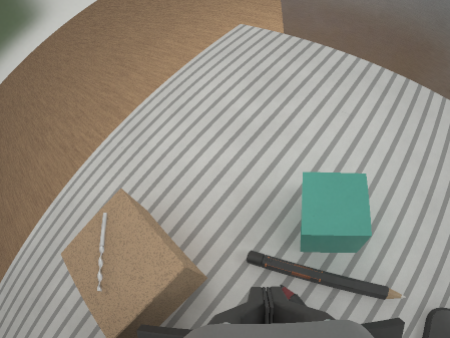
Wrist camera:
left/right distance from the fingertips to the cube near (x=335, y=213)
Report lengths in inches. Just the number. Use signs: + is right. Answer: +1.7
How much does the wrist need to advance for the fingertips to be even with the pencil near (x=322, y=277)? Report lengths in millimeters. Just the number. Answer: 30
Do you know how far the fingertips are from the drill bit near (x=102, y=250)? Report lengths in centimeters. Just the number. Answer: 11.5
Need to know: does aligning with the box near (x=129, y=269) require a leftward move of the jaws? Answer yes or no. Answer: yes
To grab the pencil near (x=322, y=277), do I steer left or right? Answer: right
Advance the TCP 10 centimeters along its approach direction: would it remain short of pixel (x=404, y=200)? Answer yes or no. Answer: no
